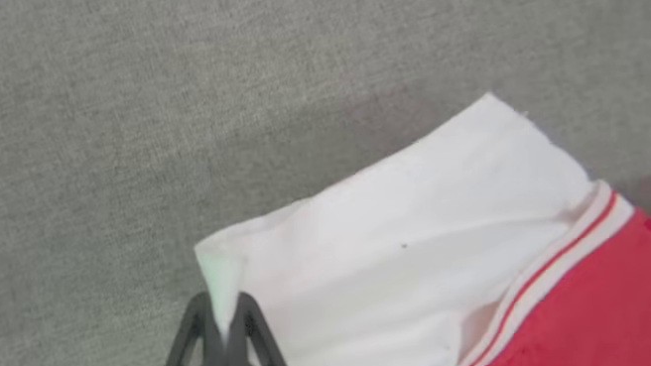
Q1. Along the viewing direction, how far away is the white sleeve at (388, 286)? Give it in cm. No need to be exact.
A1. The white sleeve at (388, 286) appears at a camera distance of 17 cm.

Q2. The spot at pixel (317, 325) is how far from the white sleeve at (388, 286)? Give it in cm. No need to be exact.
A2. The distance from the white sleeve at (388, 286) to the spot at pixel (317, 325) is 3 cm.

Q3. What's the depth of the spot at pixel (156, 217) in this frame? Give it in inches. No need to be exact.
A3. The spot at pixel (156, 217) has a depth from the camera of 7 in.

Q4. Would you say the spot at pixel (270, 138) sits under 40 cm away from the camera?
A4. Yes

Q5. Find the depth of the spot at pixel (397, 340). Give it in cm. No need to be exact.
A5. The spot at pixel (397, 340) sits 17 cm from the camera.

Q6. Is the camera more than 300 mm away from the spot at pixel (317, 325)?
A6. No

